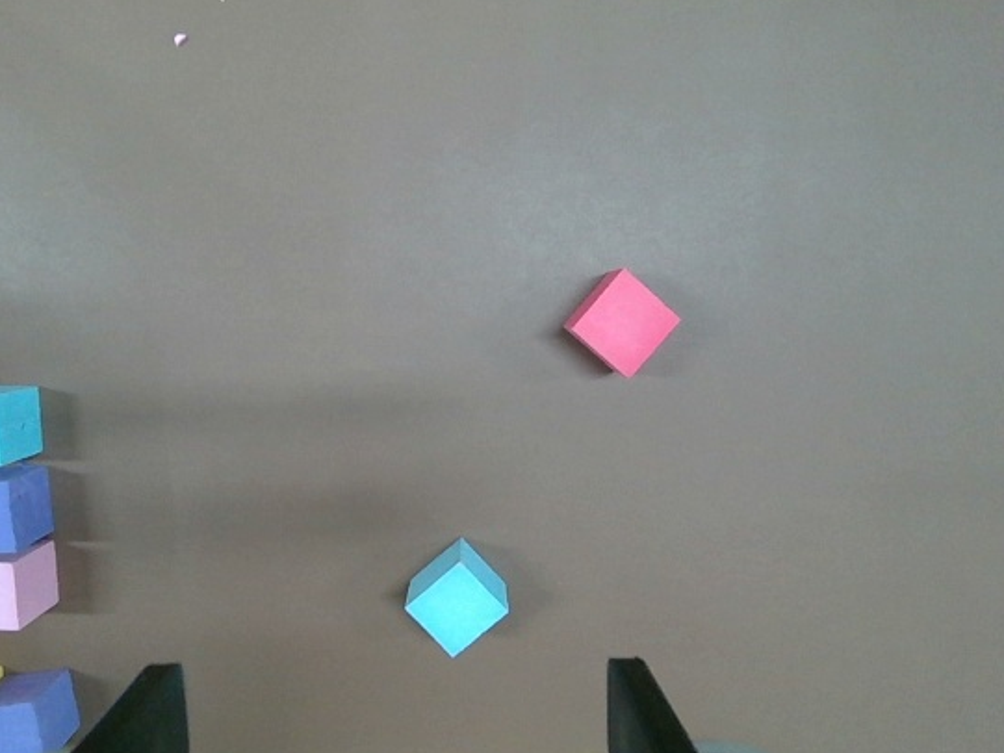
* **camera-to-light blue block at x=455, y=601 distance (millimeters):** 577
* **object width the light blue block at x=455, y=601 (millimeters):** 74
